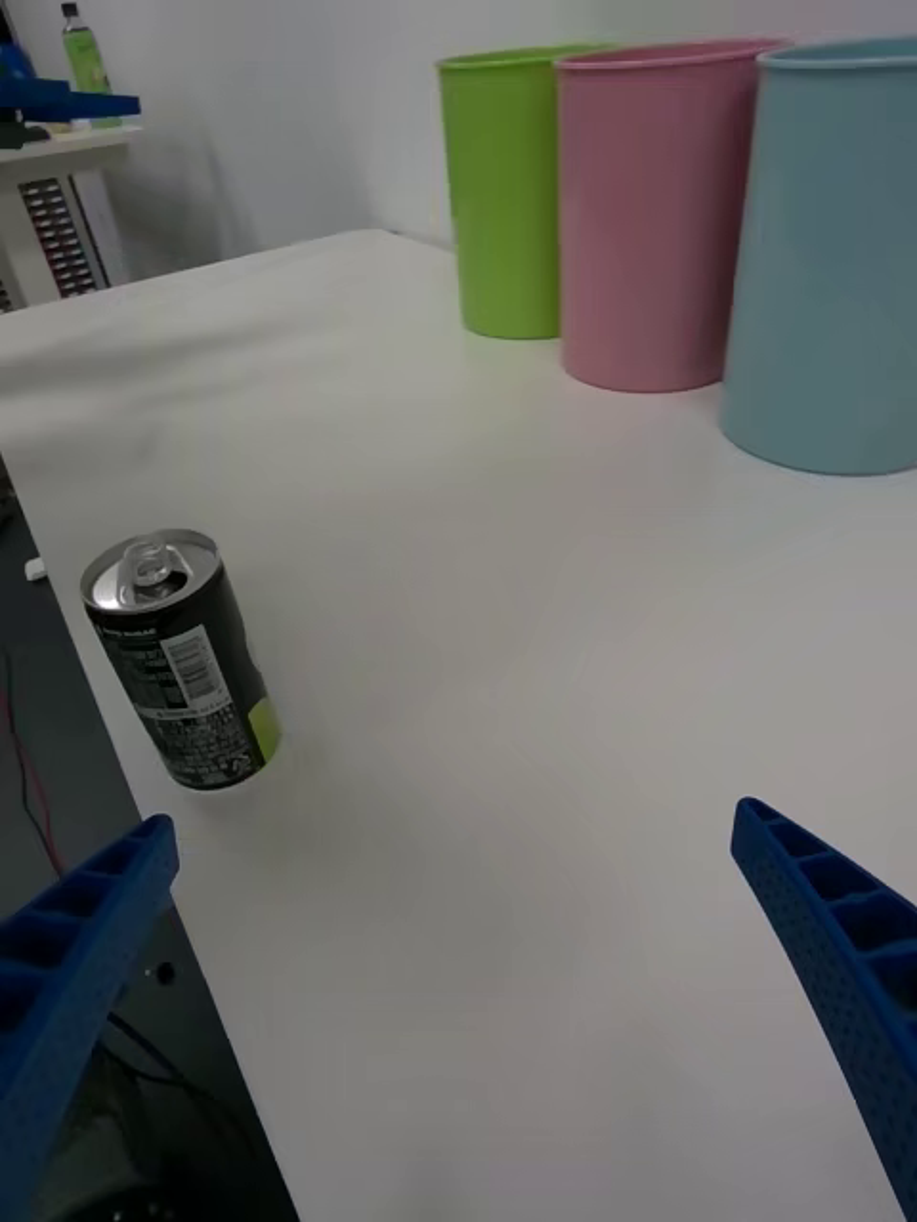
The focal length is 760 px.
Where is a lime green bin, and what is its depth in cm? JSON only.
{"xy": [501, 125], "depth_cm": 60.7}
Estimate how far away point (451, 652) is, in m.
0.383
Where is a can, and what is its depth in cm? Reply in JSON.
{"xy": [172, 625], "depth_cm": 26.9}
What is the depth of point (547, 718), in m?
0.342
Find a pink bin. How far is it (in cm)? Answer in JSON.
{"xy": [654, 172], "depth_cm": 50.4}
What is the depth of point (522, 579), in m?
0.424
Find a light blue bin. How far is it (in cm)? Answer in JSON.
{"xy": [822, 340], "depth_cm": 44.1}
